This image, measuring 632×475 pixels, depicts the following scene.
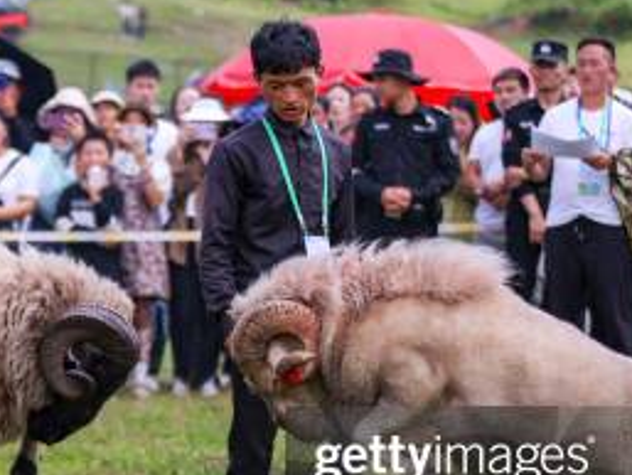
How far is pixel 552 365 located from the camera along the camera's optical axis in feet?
27.0

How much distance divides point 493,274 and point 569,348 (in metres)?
0.41

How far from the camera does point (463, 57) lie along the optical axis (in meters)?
18.2

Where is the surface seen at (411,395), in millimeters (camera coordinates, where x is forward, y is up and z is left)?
(8323, -584, -355)

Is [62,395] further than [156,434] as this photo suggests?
No

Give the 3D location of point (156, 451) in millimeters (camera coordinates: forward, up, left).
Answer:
(13873, -1332, 993)

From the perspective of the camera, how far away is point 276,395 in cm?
861

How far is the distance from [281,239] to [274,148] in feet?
1.25

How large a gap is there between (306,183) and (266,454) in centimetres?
116

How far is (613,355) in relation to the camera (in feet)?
27.4

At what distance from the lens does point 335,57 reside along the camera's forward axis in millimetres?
18324

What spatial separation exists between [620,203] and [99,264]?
18.3 ft

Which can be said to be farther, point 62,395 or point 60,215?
point 60,215

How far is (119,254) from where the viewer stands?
17.2 metres

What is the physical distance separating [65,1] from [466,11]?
50.5ft

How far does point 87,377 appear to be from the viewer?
9013 millimetres

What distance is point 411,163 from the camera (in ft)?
48.6

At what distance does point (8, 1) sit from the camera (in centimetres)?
3974

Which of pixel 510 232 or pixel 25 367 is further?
pixel 510 232

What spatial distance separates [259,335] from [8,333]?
1119 mm

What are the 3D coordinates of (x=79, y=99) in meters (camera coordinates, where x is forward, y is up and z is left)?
(17.92, 1.11, 1.89)
